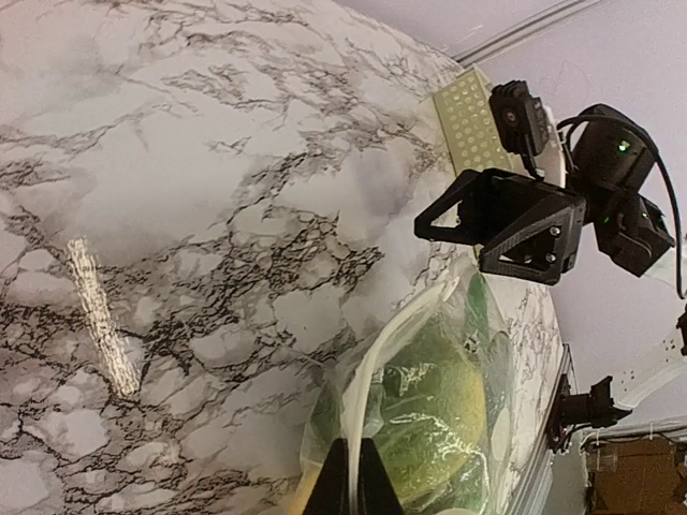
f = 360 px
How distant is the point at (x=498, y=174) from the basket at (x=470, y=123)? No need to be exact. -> 20 cm
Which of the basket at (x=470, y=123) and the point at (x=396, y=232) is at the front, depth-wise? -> the point at (x=396, y=232)
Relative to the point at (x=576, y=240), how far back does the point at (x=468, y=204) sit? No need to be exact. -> 5 cm
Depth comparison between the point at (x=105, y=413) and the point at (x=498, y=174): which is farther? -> the point at (x=498, y=174)
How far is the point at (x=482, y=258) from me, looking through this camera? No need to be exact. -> 22 cm
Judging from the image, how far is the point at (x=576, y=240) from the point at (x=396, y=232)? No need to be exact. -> 16 cm
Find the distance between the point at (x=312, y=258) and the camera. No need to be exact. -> 25 cm
